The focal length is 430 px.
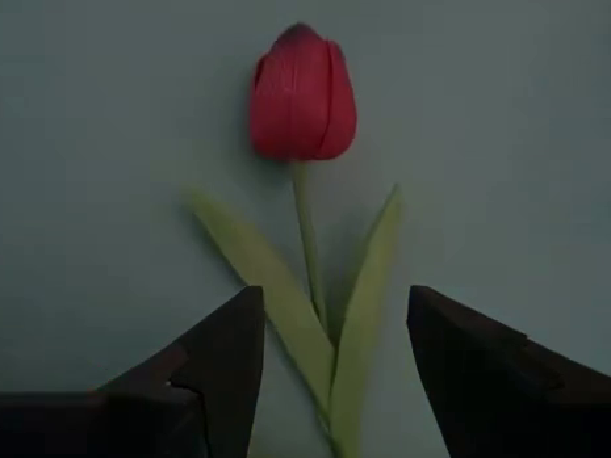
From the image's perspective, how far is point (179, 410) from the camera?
1.95 inches

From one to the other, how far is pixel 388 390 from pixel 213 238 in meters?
0.09

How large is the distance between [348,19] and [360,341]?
13.6 cm

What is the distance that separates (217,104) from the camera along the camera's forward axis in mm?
155

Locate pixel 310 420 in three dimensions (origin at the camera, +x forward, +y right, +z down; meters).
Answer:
(0.151, 0.002, 0.068)

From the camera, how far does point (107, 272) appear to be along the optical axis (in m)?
0.13

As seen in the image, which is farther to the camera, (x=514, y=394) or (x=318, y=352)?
(x=318, y=352)

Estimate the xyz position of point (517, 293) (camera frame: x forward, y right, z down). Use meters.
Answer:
(0.201, 0.100, 0.030)

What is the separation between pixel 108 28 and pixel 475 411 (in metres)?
0.15

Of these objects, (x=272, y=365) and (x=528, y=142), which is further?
(x=528, y=142)

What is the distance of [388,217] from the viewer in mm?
164

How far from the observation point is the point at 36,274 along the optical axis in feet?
0.40

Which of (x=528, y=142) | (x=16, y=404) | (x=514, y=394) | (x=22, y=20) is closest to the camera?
(x=16, y=404)

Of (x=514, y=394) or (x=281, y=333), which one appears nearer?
(x=514, y=394)

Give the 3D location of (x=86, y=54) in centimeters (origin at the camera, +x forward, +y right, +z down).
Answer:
(13.9, -7.2, -5.8)

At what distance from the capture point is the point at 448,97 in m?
0.20

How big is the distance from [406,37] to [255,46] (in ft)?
0.25

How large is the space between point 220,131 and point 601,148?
0.725 ft

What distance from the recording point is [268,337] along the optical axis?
149mm

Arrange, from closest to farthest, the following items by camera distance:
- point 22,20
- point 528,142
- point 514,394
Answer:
point 514,394 → point 22,20 → point 528,142

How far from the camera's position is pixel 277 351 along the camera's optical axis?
15.0 centimetres

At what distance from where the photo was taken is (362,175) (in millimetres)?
175

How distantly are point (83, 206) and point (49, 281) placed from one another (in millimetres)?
25
